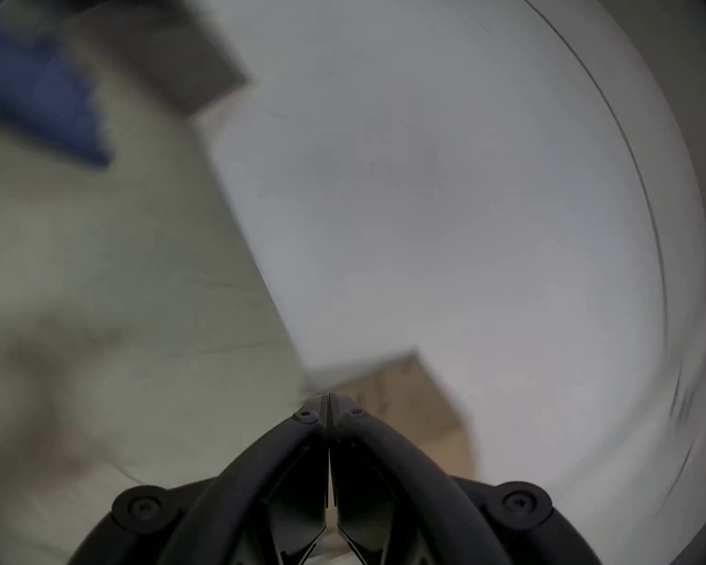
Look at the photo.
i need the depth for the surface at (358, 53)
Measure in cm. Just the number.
108.1

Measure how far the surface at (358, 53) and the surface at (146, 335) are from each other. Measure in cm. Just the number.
155.9

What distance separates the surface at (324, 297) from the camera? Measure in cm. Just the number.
112.2

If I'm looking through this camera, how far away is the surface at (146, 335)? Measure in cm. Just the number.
35.5

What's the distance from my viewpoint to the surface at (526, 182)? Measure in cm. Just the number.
112.3

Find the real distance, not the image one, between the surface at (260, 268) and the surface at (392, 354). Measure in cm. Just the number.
69.4

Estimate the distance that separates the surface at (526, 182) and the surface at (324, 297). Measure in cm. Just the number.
116.6

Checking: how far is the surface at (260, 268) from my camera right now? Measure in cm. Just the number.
111.0

